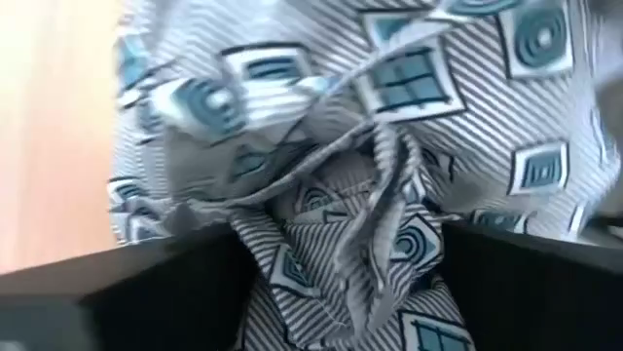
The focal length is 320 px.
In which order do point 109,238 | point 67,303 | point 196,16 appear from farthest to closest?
point 109,238 > point 196,16 > point 67,303

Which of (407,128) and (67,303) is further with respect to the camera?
(407,128)

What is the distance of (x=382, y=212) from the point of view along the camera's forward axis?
0.07 meters

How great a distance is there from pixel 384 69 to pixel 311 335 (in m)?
0.06

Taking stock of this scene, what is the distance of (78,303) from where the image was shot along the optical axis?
0.121 ft

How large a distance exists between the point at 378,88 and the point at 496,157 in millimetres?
33

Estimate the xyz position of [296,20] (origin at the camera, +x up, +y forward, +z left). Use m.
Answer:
(0.031, 0.062, 0.003)

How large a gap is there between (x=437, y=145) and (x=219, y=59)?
2.03 inches

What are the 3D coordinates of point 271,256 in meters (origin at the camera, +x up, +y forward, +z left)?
(-0.019, 0.076, 0.010)

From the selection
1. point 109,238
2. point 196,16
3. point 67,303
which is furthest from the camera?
point 109,238

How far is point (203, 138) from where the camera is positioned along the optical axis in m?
0.07

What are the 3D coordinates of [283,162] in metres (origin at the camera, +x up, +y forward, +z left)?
(0.004, 0.076, 0.007)

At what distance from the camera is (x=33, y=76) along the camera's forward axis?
7.2 cm

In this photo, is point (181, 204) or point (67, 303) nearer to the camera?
point (67, 303)

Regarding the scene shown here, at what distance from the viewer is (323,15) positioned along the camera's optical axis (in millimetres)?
62

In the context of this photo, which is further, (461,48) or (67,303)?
(461,48)

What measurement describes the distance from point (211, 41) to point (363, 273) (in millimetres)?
62

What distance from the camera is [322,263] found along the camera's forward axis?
78 mm

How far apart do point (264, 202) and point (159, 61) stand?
0.04 m

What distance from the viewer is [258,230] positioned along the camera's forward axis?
7.8 cm

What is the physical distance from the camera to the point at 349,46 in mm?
64

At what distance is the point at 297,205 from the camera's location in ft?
0.26

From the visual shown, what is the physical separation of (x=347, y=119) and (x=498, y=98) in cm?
3.5
